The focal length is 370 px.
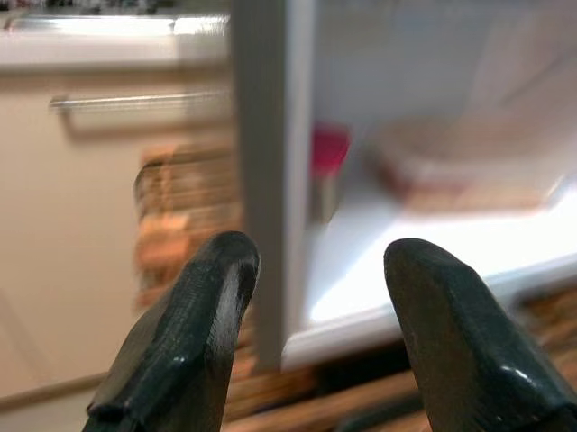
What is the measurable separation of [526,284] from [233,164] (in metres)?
0.252

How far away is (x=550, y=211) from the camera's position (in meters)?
0.352

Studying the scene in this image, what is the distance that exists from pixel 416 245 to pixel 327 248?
0.217 metres

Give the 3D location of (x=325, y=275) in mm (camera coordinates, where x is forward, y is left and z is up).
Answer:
(286, -25, -46)

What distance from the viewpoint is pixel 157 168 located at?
1.731 ft

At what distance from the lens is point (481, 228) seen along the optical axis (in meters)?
0.338

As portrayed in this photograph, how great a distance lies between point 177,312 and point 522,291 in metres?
0.302

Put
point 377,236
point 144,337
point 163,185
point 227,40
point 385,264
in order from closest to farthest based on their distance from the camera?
1. point 144,337
2. point 385,264
3. point 227,40
4. point 377,236
5. point 163,185

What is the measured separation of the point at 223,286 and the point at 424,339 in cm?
4.5

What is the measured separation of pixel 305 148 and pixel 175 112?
44.1cm

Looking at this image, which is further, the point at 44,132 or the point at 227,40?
the point at 44,132

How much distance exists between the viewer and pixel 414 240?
0.096m

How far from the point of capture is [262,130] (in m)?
0.159

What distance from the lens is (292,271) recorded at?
20.3cm

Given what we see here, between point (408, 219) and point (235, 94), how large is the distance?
0.788ft

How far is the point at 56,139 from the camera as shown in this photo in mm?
529

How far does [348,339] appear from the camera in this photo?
24.5 centimetres

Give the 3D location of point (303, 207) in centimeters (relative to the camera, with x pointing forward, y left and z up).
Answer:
(18.4, -0.5, 0.4)

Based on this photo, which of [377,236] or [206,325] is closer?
[206,325]

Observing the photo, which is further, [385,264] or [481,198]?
[481,198]

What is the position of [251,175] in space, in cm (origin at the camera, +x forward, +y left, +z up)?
(17.5, 1.9, 1.9)

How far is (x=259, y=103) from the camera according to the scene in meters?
0.153

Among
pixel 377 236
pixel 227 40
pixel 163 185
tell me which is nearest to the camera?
pixel 227 40
